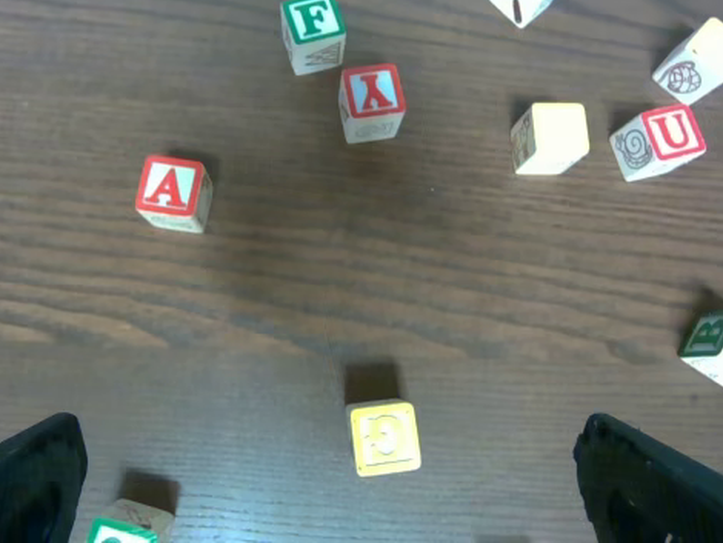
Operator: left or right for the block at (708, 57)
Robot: right
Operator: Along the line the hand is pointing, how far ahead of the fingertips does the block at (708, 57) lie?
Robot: 23.4 centimetres
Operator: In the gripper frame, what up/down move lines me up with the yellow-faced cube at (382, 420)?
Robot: 9.5 centimetres down
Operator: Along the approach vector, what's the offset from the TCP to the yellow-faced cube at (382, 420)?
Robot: 10.7 centimetres
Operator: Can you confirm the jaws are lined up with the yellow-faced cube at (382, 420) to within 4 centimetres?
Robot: no
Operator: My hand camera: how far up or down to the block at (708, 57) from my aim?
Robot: 5.5 centimetres up
